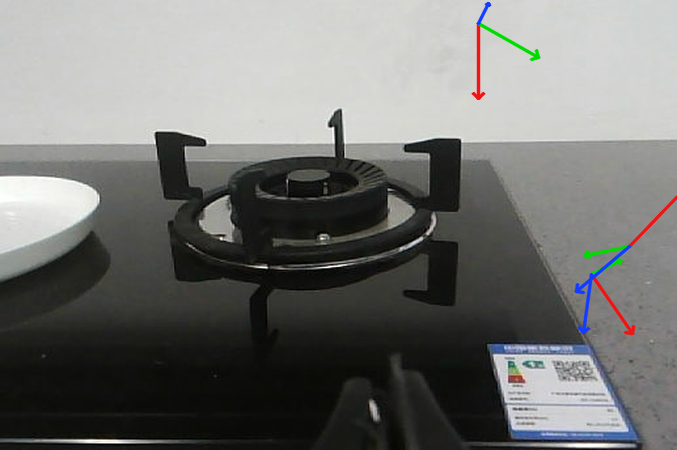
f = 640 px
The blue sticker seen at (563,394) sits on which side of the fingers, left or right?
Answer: Right.
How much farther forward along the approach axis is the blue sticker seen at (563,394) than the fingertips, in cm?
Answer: 12.8 cm.
